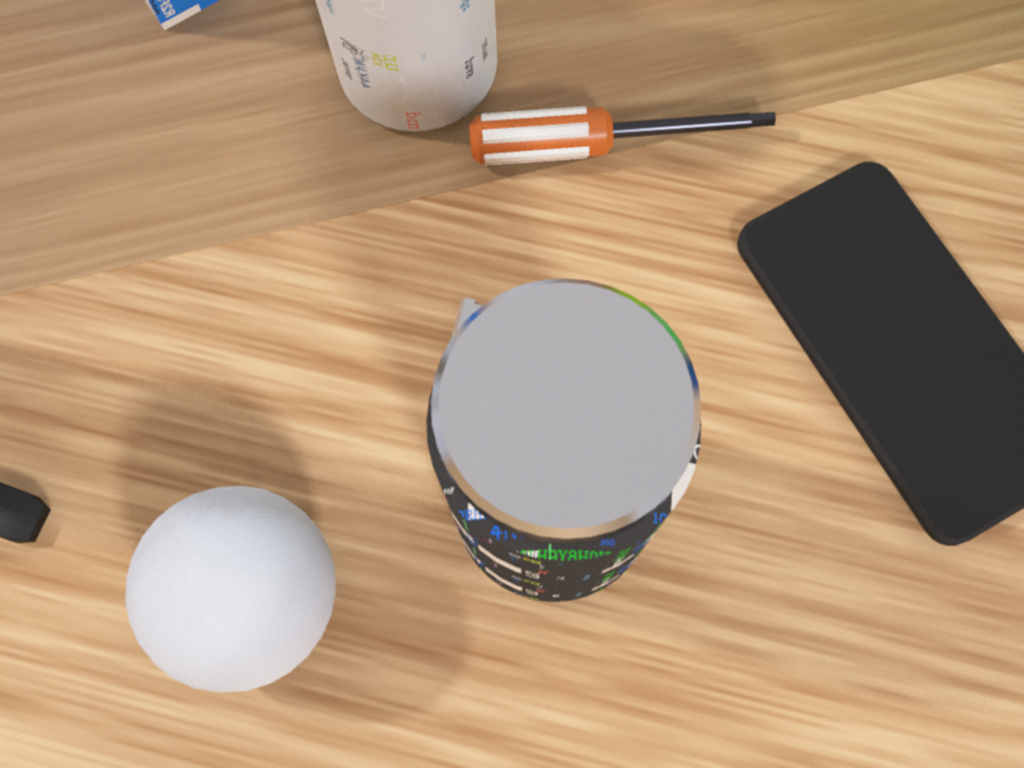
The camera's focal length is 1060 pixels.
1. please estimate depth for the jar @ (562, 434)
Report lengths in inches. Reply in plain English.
From where the picture was taken, the jar @ (562, 434) is about 9.9 in away.
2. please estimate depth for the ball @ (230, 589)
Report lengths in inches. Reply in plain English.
From where the picture was taken, the ball @ (230, 589) is about 12.5 in away.
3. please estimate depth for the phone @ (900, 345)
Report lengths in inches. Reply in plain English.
From where the picture was taken, the phone @ (900, 345) is about 15.6 in away.
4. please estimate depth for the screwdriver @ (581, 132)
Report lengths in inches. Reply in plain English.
From where the picture was taken, the screwdriver @ (581, 132) is about 16.2 in away.
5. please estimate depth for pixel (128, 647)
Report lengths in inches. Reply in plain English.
From where the picture was taken, pixel (128, 647) is about 14.9 in away.
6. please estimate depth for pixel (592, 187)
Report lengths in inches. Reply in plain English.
From where the picture was taken, pixel (592, 187) is about 16.8 in away.
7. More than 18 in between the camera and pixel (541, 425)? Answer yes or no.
No.
